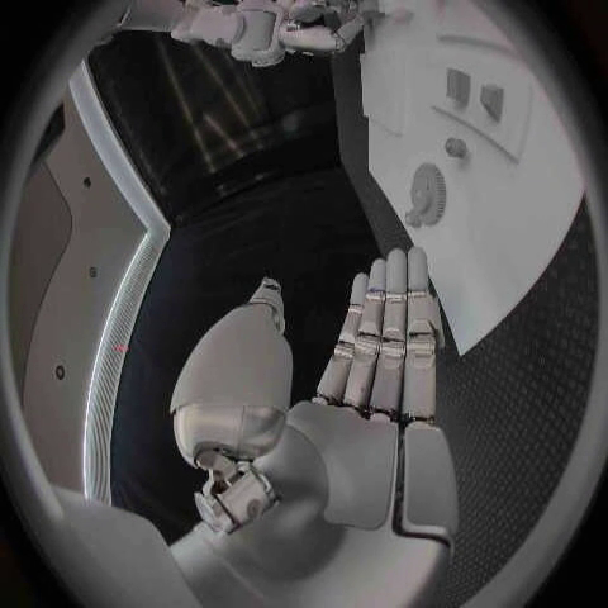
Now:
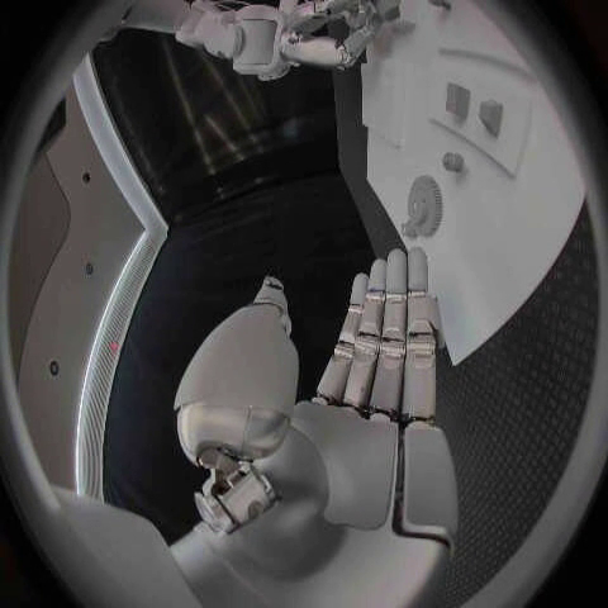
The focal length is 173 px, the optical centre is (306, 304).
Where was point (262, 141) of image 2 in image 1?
[262, 137]
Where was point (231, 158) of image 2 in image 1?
[231, 156]
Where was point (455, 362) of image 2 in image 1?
[462, 352]
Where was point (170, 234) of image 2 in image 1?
[172, 235]
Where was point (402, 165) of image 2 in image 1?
[403, 153]
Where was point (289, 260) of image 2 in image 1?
[292, 255]
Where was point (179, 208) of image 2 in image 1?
[180, 208]
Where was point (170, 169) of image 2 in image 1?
[170, 169]
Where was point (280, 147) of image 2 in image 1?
[280, 142]
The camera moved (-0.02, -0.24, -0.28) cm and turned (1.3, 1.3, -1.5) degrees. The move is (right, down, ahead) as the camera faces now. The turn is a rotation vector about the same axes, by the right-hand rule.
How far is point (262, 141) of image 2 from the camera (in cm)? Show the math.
Match in image 1: (262, 137)
Lens distortion: too large to triangulate
Depth by eye ≈ 112.1 cm
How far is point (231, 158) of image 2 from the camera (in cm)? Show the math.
Match in image 1: (231, 156)
Lens distortion: too large to triangulate
Depth by eye ≈ 120.3 cm
